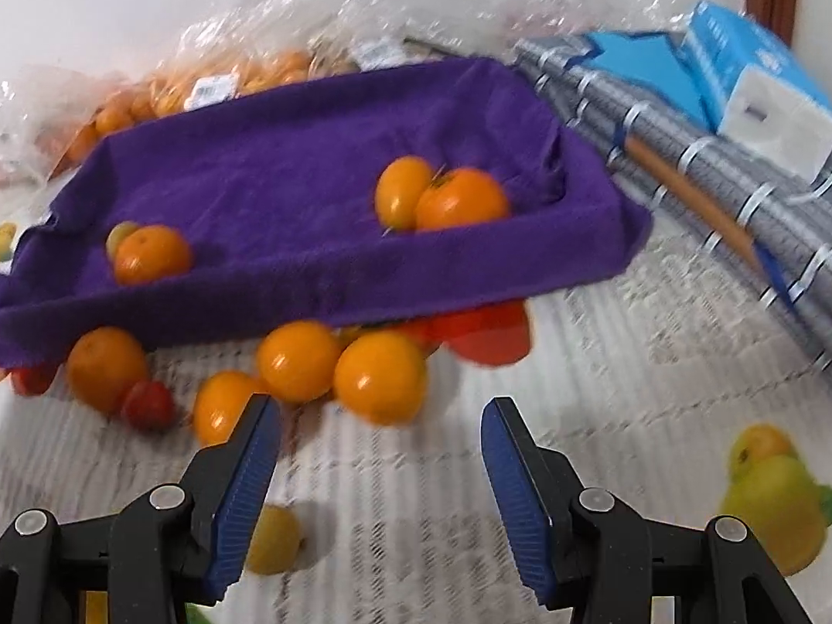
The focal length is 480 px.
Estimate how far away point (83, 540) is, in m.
0.064
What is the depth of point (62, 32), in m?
0.422
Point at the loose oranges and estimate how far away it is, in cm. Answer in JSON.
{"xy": [379, 375], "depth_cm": 16.0}
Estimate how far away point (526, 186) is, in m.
0.245
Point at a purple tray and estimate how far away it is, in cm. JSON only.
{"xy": [294, 301], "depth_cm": 19.8}
